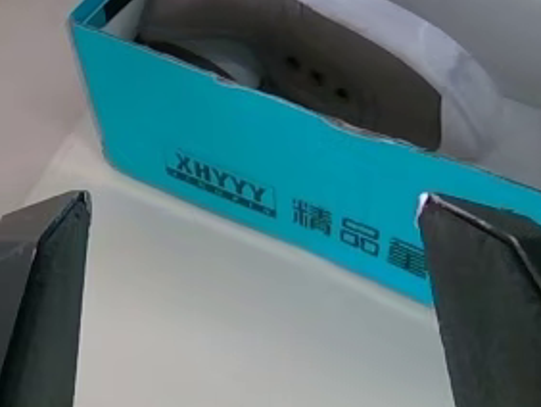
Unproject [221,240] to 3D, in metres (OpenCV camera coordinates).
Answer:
(-0.019, 0.014, 0.296)

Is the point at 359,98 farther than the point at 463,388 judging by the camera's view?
Yes

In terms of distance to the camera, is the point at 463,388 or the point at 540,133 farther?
the point at 540,133

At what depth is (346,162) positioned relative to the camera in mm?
236

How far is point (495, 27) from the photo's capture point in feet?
0.966

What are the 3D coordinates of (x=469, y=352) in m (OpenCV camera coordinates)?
(0.023, 0.017, 0.090)

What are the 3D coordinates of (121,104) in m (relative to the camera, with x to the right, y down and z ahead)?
(-0.054, -0.036, 0.271)

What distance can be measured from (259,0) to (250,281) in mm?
103

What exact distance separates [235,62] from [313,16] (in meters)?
0.038

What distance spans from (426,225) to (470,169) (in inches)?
4.65

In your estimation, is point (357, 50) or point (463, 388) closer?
point (463, 388)

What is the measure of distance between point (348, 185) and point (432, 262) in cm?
14.2

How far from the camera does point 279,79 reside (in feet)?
0.959

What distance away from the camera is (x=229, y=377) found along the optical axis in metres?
0.264

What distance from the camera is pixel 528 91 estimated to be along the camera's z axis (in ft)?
1.009

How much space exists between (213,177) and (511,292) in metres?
0.204

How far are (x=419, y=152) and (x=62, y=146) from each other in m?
0.175

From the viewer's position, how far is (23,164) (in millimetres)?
325

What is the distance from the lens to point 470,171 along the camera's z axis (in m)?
0.218

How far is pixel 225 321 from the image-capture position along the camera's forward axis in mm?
277

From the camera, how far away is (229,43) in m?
0.287
